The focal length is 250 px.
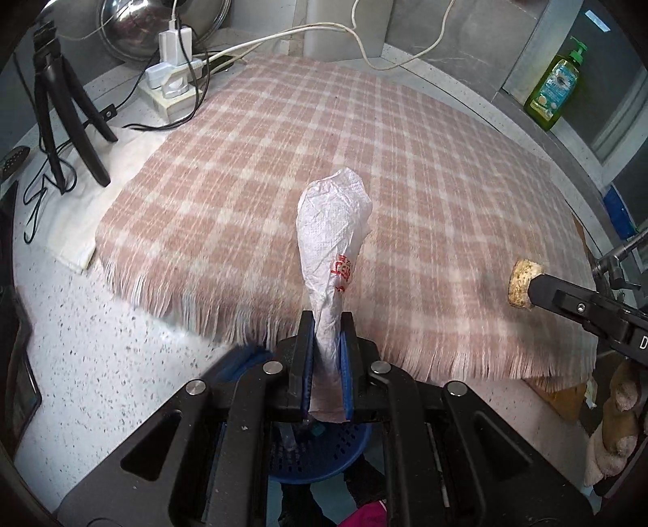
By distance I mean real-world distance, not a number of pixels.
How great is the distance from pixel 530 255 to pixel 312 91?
0.359 meters

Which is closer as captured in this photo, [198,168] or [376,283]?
[376,283]

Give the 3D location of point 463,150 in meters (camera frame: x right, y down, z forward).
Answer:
(0.209, -0.160, 0.310)

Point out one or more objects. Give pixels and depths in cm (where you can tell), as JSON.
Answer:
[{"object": "tripod", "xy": [65, 105]}, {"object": "speckled white counter", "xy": [122, 357], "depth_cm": 12.5}, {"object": "fringed pink checked cloth", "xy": [324, 162], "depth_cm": 23.2}, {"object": "power strip", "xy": [170, 91], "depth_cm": 21.5}]

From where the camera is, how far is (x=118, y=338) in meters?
0.130

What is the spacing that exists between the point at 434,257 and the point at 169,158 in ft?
0.881

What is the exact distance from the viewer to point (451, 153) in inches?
11.62

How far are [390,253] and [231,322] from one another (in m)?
0.129

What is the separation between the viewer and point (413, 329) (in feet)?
0.531

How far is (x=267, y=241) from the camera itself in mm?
179

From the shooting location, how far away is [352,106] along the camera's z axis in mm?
299

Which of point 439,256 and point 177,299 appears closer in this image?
point 177,299

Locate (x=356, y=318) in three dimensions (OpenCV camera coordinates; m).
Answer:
(0.021, 0.041, 0.162)

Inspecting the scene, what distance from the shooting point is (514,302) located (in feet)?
0.428

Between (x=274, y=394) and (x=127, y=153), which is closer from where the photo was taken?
(x=274, y=394)

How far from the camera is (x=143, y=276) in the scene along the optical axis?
0.138 meters

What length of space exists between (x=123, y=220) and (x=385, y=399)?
21.8 centimetres

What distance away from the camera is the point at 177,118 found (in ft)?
0.769
